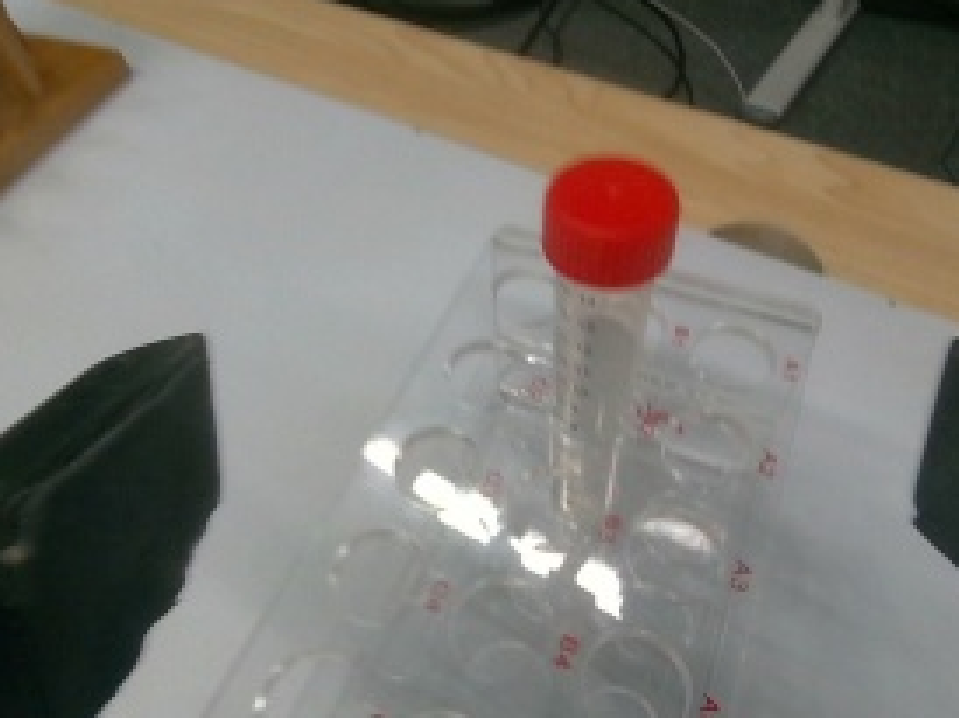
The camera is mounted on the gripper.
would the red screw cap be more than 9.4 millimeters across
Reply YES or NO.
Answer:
YES
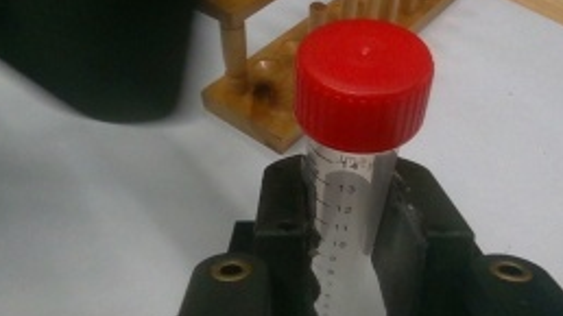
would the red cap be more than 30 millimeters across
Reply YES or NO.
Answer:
NO
